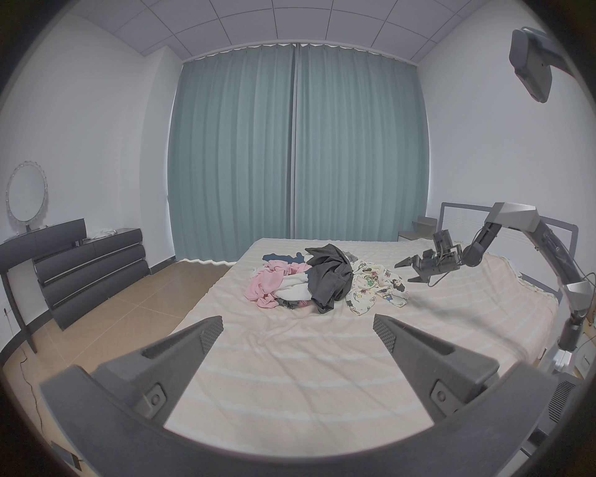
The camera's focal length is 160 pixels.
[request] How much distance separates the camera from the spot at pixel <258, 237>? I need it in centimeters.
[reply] about 181.2 centimeters
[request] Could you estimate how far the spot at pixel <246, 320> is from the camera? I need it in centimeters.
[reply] about 46.3 centimeters
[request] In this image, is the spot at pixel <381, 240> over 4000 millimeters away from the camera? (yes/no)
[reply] no
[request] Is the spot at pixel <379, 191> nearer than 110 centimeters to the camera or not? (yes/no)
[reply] no
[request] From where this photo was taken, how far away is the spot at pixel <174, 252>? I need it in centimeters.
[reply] about 187.3 centimeters
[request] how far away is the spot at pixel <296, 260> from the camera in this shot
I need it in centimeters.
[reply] about 76.9 centimeters
